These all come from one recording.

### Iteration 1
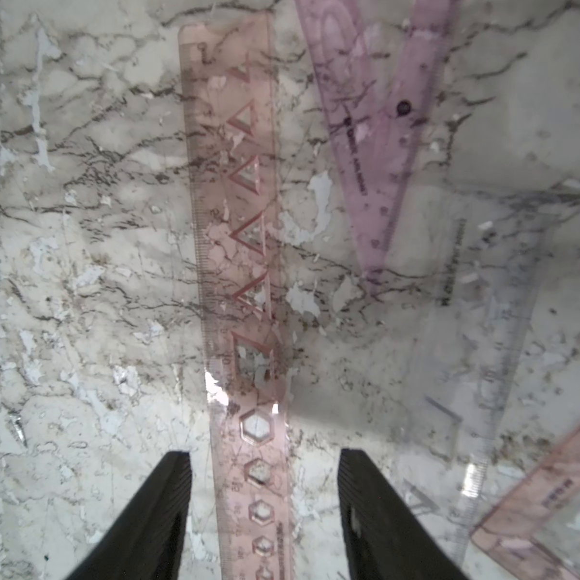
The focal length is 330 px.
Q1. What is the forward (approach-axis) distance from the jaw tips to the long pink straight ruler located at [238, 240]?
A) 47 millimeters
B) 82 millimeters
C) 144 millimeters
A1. A

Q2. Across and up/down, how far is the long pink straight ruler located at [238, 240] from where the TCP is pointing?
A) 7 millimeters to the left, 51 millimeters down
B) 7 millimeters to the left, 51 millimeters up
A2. B


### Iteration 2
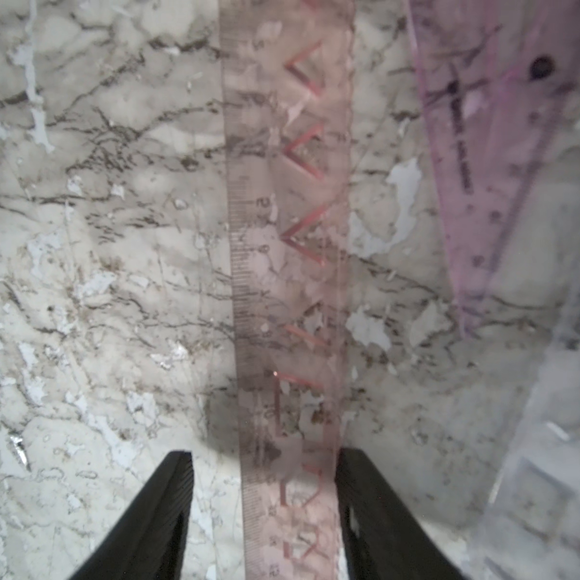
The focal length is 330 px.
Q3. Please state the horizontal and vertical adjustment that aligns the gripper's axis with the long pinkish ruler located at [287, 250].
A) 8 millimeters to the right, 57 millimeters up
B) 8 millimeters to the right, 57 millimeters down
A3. A


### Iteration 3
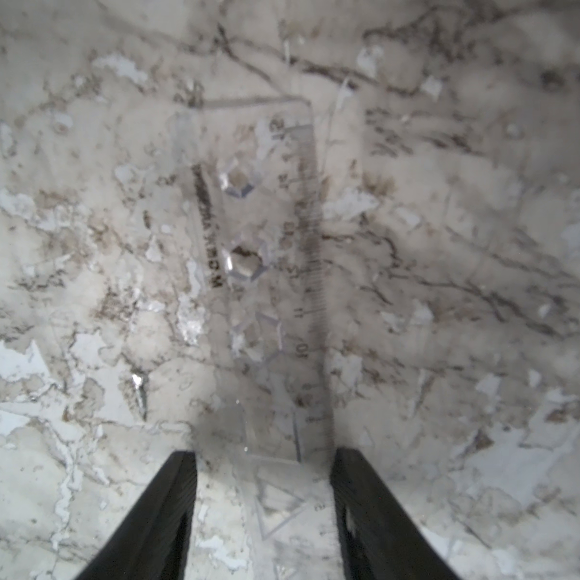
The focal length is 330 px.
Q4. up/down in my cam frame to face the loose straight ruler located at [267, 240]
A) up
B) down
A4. A

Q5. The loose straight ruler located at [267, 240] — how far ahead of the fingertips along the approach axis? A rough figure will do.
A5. 14 millimeters

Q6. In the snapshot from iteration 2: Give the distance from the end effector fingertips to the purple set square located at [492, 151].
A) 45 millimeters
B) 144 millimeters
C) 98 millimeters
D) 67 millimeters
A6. C

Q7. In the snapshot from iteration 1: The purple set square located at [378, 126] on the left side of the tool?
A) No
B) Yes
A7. A

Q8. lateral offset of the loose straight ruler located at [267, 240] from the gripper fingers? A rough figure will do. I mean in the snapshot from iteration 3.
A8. 2 millimeters to the right

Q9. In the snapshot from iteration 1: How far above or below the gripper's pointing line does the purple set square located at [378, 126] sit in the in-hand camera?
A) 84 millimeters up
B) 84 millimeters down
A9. A

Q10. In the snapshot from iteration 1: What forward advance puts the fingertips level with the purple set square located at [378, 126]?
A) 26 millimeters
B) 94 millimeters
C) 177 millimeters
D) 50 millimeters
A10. D

